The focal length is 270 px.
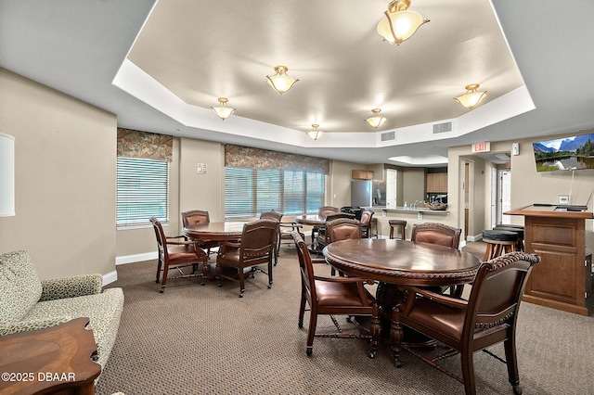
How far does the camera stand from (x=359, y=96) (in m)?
4.17

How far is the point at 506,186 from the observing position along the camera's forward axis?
8.25 meters

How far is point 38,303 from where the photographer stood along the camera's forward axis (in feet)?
6.57

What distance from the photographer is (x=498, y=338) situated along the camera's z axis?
173 centimetres

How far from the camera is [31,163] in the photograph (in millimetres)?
2760

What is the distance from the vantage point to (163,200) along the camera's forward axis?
17.5 feet

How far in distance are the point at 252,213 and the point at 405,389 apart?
5.43 metres

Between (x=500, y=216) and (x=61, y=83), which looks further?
(x=500, y=216)

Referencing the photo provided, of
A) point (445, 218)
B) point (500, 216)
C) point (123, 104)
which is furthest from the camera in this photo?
point (500, 216)

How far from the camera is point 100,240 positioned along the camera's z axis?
12.3 ft

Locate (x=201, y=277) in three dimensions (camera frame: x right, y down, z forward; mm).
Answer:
(-1433, 1209, 4035)

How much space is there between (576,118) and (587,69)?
2.02 metres

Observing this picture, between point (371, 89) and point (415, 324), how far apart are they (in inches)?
124

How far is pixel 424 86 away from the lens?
147 inches

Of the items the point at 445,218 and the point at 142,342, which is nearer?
the point at 142,342

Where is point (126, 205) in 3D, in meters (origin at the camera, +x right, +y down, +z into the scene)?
(-3.14, 0.15, 4.94)

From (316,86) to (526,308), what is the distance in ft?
12.3

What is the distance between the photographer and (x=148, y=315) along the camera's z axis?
2805 millimetres

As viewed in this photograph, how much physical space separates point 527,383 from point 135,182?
19.1 ft

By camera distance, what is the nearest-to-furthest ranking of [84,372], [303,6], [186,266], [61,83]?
1. [84,372]
2. [303,6]
3. [61,83]
4. [186,266]

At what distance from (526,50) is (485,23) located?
43 centimetres

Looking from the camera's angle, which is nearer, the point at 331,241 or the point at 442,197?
the point at 331,241

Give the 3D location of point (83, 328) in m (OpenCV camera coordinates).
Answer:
(-0.97, 0.60, 1.22)
